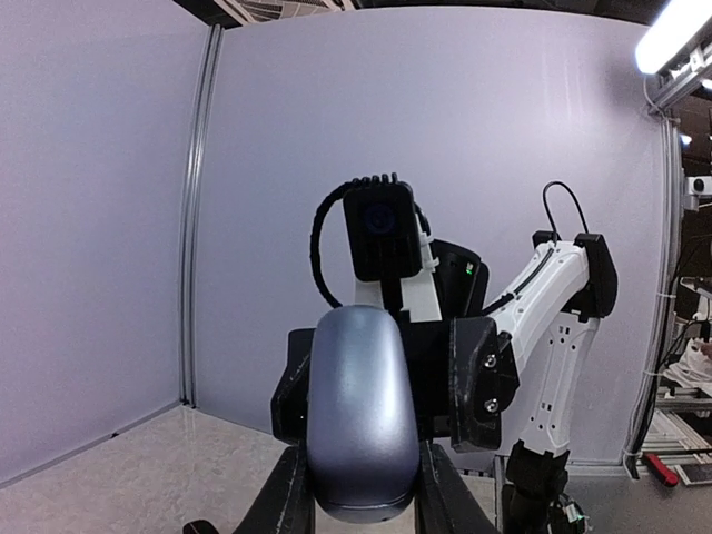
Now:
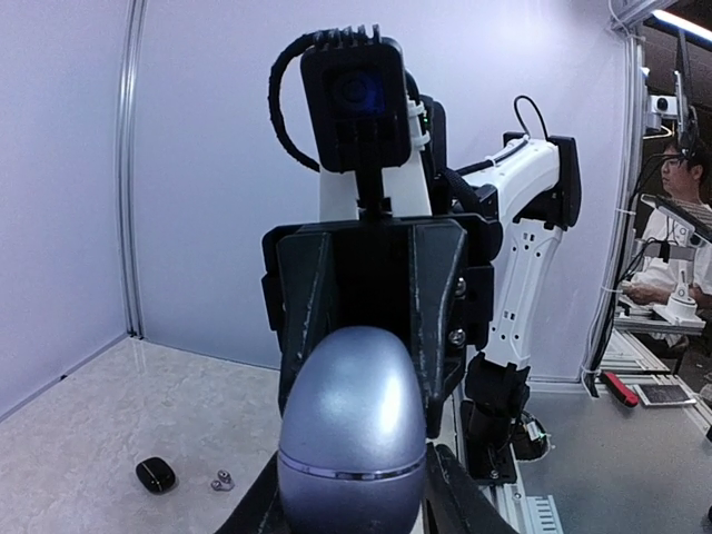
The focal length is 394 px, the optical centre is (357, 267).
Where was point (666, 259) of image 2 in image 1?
[707, 339]
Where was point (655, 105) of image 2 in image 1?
[692, 186]
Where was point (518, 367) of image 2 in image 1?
[555, 455]
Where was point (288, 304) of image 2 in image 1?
moved
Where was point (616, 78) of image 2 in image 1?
[655, 163]
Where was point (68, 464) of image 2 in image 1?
[115, 516]
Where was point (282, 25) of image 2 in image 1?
[341, 120]
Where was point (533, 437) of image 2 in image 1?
[571, 520]
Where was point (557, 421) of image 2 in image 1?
[597, 502]
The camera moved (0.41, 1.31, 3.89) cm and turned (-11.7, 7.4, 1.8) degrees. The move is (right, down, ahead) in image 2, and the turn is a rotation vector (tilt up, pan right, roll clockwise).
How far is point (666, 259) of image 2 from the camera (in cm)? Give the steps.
Same point in image 1: (707, 339)
Lens distortion: too large to triangulate
Depth ≈ 61.8 cm
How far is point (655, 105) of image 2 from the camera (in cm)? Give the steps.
Same point in image 1: (692, 186)
Lens distortion: too large to triangulate
Depth ≈ 53.6 cm
